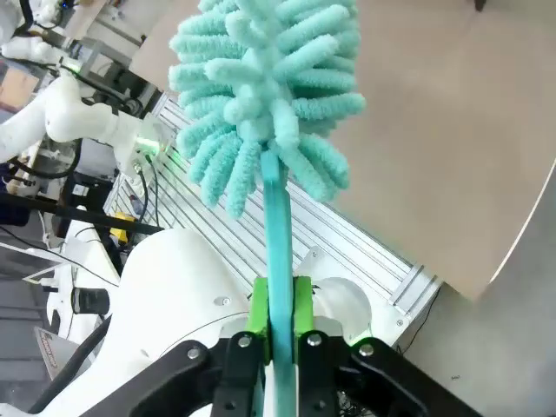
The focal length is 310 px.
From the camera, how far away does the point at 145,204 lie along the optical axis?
0.914 meters

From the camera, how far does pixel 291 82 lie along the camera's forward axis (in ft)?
0.334

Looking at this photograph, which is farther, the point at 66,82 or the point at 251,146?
the point at 66,82

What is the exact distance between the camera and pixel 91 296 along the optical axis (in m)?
0.755

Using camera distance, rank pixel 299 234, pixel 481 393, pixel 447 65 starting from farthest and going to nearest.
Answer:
1. pixel 481 393
2. pixel 299 234
3. pixel 447 65

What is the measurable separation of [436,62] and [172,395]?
18.88 inches

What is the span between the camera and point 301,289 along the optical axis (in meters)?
0.127

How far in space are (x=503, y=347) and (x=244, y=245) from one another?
3.292 feet

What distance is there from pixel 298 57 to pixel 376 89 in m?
0.383

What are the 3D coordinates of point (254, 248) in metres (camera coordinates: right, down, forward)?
(-0.052, 0.074, 0.682)

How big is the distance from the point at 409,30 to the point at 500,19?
0.505 ft

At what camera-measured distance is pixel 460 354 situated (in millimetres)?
948

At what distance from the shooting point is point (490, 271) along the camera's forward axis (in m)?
0.321

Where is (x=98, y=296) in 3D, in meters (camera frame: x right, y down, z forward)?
(-0.512, 0.235, 0.771)

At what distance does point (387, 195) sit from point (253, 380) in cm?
36.4

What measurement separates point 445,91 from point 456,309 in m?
0.907

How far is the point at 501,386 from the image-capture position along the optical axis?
0.833 metres

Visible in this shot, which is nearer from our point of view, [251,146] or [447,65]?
[251,146]

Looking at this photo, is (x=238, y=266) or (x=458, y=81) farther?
(x=238, y=266)

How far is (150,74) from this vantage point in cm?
77.8

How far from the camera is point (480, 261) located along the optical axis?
32.9 cm

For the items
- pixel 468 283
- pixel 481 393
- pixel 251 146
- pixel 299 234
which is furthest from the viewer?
pixel 481 393

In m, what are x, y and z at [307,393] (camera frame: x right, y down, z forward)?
(0.008, 0.050, 0.078)
